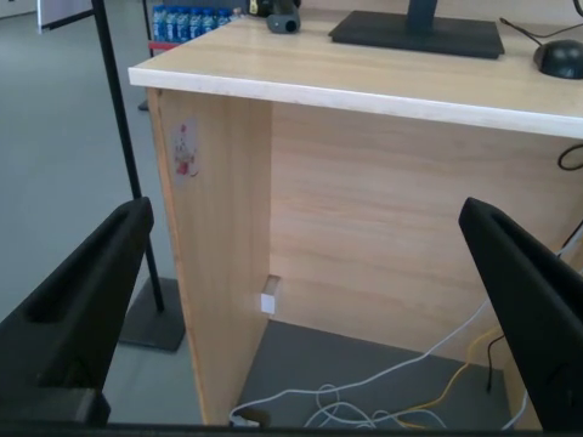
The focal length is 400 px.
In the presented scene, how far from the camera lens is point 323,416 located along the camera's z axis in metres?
0.999

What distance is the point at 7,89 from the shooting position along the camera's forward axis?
104.60 inches

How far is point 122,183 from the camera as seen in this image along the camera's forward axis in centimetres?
188.9

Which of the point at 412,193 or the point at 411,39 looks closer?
the point at 411,39

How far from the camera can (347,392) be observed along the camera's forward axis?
3.456 ft

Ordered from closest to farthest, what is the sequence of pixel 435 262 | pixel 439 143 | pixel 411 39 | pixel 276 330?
pixel 411 39
pixel 439 143
pixel 435 262
pixel 276 330

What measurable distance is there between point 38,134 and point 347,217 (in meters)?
2.082

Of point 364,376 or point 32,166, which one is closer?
point 364,376

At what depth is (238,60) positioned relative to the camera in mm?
468

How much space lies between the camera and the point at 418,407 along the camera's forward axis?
1036 millimetres

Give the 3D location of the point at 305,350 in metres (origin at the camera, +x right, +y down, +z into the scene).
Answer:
(0.037, 0.379, 1.128)

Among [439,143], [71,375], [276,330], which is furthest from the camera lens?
[276,330]

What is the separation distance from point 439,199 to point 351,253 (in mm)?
251

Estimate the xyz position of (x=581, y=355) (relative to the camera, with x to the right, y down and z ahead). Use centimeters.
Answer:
(5.7, 2.7, 7.9)

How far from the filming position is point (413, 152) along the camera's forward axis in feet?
2.770

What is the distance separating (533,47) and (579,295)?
584 mm

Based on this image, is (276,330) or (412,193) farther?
(276,330)

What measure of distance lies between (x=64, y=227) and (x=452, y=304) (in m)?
1.565

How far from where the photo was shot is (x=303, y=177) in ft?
3.030

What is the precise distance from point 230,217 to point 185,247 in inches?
6.01

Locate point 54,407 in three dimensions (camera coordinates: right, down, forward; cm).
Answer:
(-3.8, 3.0, 6.1)

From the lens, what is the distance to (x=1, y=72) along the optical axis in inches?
112.98

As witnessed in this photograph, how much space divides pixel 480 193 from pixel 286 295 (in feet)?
1.881
